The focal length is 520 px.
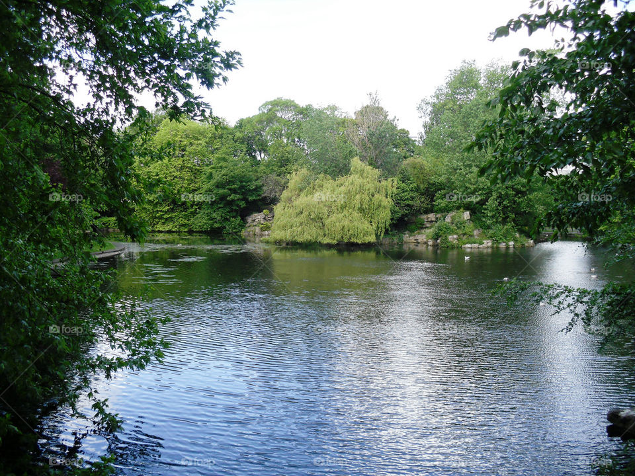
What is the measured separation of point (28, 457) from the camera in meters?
5.96

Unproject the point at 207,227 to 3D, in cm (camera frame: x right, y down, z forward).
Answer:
(-1025, -102, 4878)

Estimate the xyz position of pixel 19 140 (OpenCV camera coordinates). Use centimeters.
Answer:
(-309, -101, 543)

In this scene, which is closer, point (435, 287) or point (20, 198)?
point (20, 198)

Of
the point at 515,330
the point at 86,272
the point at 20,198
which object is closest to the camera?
the point at 20,198

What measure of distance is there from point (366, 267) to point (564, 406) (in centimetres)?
1718

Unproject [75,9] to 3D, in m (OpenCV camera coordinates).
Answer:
(-2.02, -1.91, 4.39)

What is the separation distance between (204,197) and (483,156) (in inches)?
892

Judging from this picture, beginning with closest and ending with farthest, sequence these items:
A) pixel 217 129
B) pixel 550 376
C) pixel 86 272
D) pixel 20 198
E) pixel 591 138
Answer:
pixel 591 138, pixel 20 198, pixel 86 272, pixel 217 129, pixel 550 376

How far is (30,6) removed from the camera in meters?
4.58

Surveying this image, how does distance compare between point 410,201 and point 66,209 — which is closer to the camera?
point 66,209

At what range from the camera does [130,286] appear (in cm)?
1834

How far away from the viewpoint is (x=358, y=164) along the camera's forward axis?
37.3 meters

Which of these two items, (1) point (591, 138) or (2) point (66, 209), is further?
(2) point (66, 209)

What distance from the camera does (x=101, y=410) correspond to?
5.45 meters

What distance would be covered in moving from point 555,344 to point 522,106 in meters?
9.37

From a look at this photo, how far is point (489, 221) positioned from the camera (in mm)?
39562

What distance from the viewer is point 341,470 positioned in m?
6.61

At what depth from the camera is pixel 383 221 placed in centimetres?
3662

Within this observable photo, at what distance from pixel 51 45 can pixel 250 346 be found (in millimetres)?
8072

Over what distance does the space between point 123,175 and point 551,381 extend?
28.1 ft

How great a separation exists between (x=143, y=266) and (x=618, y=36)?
23.1 metres

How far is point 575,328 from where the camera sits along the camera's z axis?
13695mm
